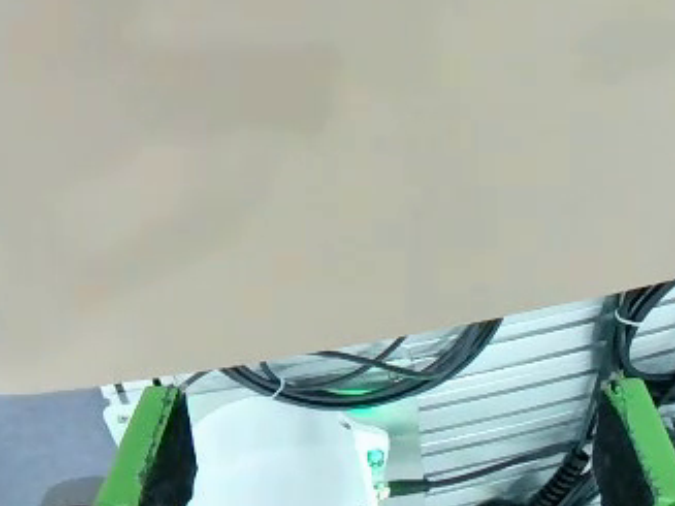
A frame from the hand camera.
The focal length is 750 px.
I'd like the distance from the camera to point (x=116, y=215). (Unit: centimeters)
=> 30.8 cm
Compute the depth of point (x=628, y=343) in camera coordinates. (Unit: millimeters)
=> 577 mm
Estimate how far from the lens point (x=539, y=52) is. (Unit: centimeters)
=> 29.1 cm
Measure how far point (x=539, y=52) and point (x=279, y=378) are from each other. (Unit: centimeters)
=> 32.5 cm
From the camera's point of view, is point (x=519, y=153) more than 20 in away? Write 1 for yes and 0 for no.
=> 0
